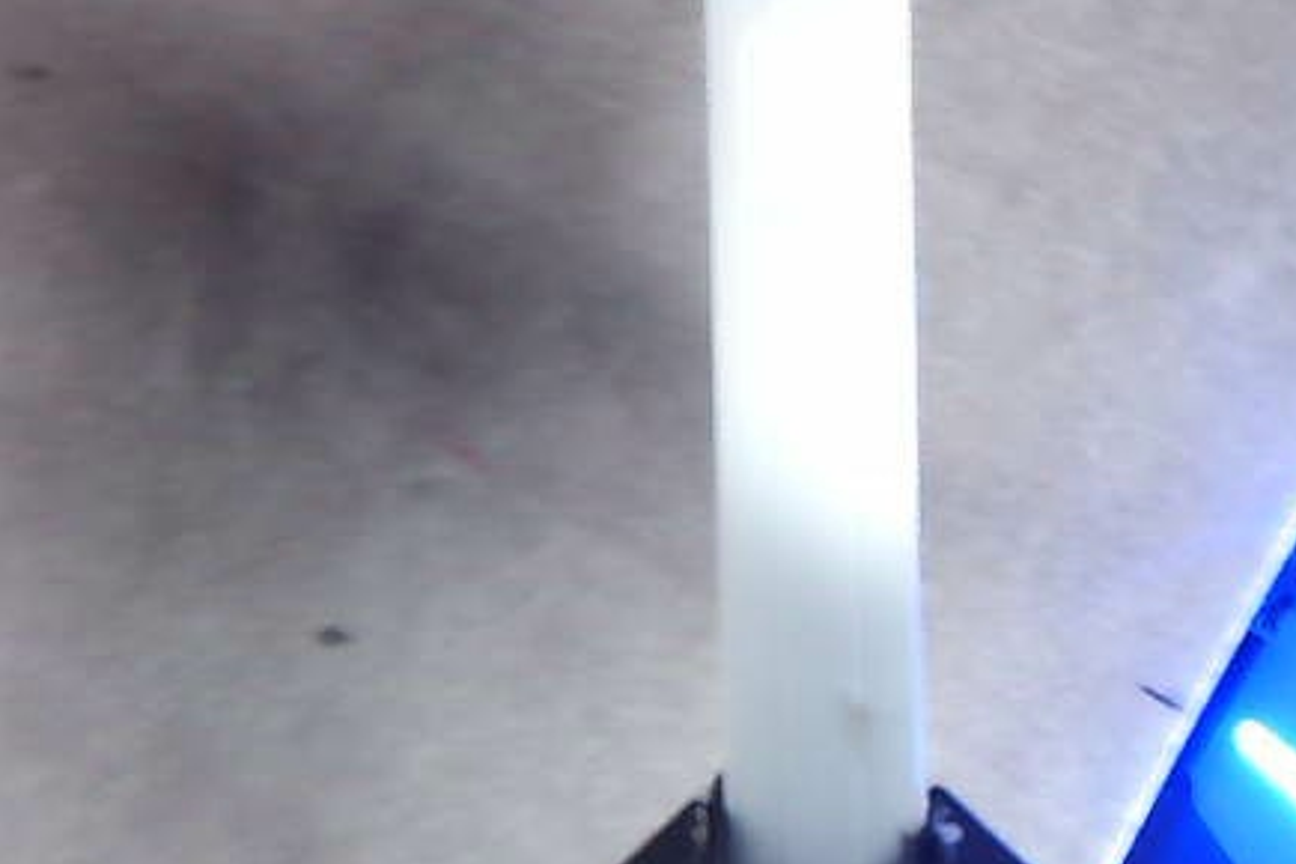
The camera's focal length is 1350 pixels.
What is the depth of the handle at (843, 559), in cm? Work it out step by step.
True size ≈ 1.7 cm
Edges: (719, 560), (916, 559)
Size in pixels = √((916 - 719)² + (560 - 559)²) = 197 px
Depth = focal length × true size / size in pixels = 1350 × 1.7 / 197 = 11.6 cm
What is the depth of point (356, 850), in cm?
26.1
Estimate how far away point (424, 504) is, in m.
0.258
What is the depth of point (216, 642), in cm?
26.0
